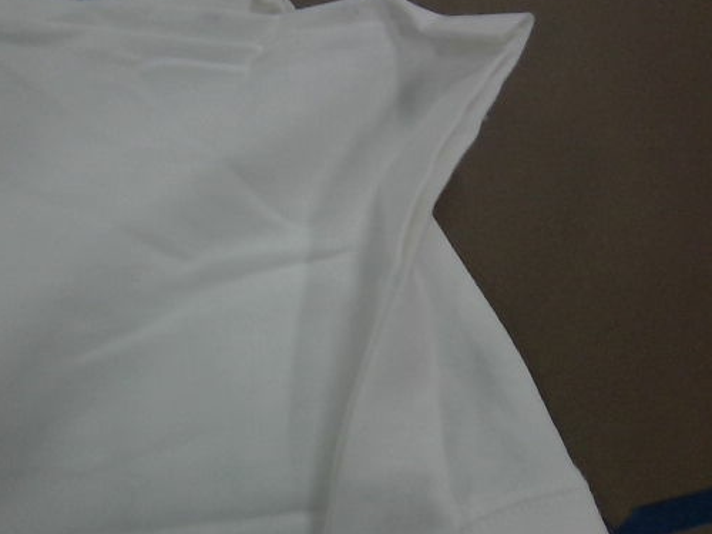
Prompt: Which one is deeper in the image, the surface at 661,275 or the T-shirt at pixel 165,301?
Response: surface at 661,275

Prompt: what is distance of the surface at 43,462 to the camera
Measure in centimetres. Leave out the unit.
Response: 16.9

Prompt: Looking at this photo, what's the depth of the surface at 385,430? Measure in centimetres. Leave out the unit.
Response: 18.4

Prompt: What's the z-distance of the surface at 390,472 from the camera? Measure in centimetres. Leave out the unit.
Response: 18.0

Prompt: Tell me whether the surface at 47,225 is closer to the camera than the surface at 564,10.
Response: Yes

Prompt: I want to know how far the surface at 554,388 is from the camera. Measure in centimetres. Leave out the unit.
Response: 20.9

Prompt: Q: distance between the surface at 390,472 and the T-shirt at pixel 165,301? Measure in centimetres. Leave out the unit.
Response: 7.8

